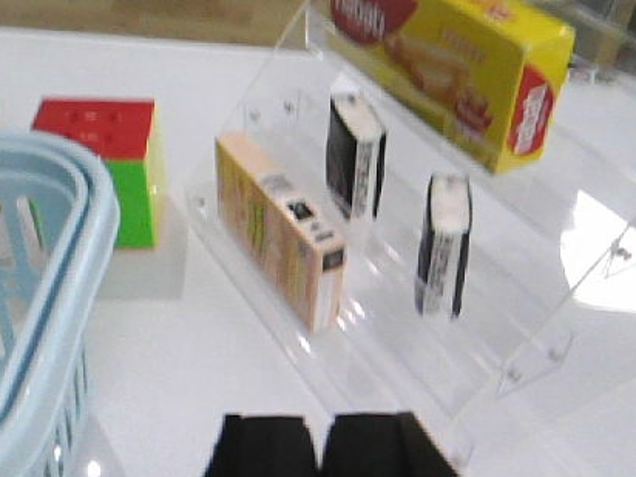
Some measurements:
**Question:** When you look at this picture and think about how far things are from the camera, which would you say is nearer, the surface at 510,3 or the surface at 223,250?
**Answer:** surface at 510,3

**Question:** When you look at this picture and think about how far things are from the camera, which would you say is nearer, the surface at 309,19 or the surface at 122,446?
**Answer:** surface at 122,446

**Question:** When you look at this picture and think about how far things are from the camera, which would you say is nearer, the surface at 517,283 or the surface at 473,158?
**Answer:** surface at 473,158

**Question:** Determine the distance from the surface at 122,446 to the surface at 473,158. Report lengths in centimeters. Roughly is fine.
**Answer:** 28

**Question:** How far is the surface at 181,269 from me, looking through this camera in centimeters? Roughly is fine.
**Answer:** 60

